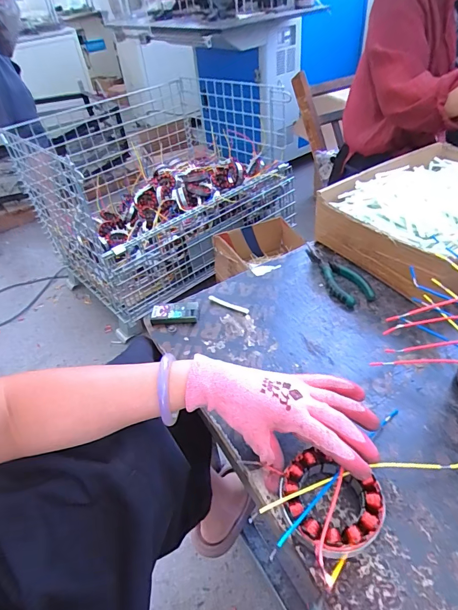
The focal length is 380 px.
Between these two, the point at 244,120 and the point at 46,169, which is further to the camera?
the point at 244,120

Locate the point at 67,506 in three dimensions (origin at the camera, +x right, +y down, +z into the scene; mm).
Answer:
(-157, 197, 370)

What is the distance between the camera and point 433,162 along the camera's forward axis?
2.272 ft

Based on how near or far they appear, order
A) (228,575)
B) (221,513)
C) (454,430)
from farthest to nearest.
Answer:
1. (228,575)
2. (221,513)
3. (454,430)

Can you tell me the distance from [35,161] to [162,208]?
43.7cm

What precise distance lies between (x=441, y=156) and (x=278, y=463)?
64.3 cm

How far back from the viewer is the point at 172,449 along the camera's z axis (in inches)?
16.05

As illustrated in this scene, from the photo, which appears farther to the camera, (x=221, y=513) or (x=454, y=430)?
(x=221, y=513)

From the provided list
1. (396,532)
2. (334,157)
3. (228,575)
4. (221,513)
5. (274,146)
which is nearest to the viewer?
(396,532)

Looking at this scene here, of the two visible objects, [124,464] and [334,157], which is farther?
[334,157]

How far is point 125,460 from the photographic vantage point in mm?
369

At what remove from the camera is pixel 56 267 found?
173.7 cm

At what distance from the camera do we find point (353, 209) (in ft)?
1.972

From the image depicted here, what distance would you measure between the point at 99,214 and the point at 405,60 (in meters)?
1.218

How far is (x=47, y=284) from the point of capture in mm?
1669

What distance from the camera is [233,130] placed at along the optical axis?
1.517 m

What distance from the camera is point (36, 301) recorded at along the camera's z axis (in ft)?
5.120

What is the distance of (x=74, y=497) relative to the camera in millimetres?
371

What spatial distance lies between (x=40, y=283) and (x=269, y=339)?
58.01 inches

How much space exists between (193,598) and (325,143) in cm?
125.1

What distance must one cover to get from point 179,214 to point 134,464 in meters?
0.947

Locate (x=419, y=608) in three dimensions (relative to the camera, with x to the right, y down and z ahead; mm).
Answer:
(147, 234, 293)

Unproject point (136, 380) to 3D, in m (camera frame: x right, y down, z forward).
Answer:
(-0.089, 0.072, 0.365)
